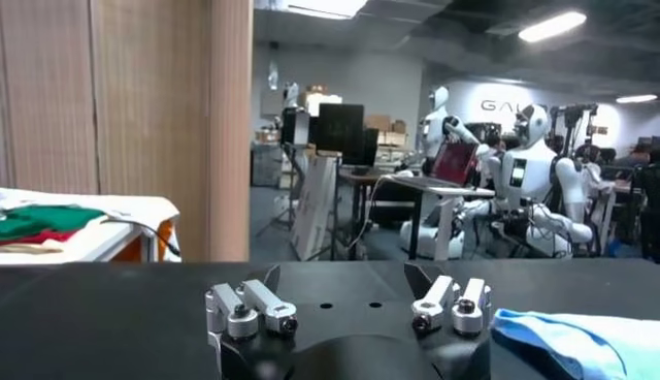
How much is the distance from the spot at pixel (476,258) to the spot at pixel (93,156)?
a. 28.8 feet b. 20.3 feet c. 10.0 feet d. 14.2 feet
c
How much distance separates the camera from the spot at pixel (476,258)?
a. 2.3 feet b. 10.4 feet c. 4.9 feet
b
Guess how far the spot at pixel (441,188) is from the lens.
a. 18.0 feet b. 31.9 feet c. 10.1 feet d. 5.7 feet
d
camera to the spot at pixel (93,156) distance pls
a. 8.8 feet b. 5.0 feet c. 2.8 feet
b
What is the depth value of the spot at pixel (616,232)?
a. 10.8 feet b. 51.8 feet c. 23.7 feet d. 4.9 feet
a
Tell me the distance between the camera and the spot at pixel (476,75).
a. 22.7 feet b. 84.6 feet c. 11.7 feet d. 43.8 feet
a
